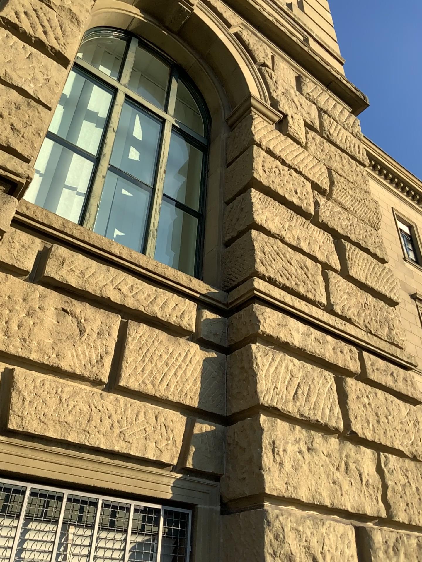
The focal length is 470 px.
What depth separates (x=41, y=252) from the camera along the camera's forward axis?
2.78 m

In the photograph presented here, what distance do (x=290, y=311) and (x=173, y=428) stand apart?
127cm

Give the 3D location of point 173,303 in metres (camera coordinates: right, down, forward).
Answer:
(-0.25, 0.19, 3.21)

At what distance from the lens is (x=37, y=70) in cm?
300

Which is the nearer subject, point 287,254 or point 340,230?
point 287,254

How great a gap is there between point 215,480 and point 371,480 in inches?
42.7

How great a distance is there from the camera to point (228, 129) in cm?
484

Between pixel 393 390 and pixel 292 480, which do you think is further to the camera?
pixel 393 390

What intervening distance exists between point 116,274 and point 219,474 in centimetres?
140

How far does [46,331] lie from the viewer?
256 centimetres

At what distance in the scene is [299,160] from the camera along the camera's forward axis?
15.9 ft

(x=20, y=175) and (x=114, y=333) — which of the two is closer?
(x=20, y=175)

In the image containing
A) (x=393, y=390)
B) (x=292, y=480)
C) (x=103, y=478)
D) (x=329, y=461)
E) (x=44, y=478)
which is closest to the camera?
(x=44, y=478)

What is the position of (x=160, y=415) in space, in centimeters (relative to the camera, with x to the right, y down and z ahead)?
(-30, 83, 278)

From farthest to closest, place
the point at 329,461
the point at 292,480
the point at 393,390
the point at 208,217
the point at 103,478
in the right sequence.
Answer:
the point at 208,217, the point at 393,390, the point at 329,461, the point at 292,480, the point at 103,478

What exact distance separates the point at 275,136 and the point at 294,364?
8.15ft

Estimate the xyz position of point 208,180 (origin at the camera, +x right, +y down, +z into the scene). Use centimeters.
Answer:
(-1, -95, 465)

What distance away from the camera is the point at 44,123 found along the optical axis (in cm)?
285

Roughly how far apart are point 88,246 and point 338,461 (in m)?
2.13

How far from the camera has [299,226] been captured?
420 cm

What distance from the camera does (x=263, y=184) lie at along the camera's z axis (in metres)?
4.12

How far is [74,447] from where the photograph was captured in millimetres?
2412

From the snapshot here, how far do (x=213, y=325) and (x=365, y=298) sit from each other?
5.44 ft
